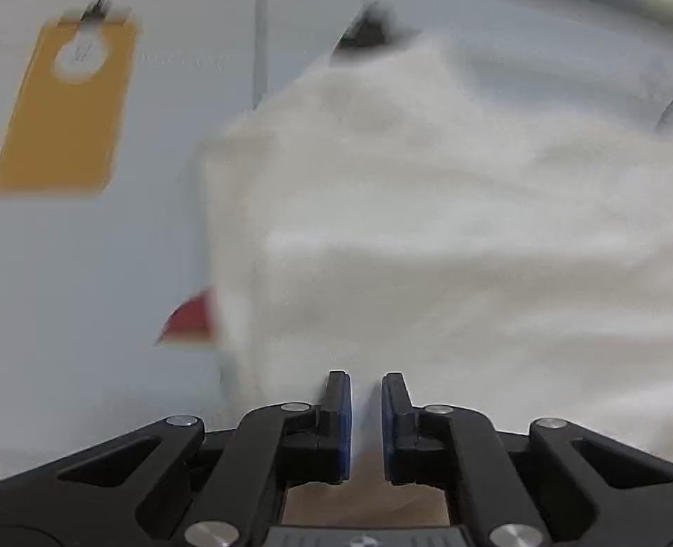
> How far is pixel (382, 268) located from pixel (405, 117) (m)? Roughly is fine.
About 0.10 m.
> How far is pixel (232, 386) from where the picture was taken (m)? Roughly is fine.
Pixel (232, 386) sits about 0.19 m away.
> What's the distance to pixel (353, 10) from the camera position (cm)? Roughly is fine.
Roughly 30 cm from the viewpoint.
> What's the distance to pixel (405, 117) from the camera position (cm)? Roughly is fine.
25 cm or so.
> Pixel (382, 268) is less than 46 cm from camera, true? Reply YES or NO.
YES
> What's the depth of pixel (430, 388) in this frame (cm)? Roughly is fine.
17 cm, roughly.
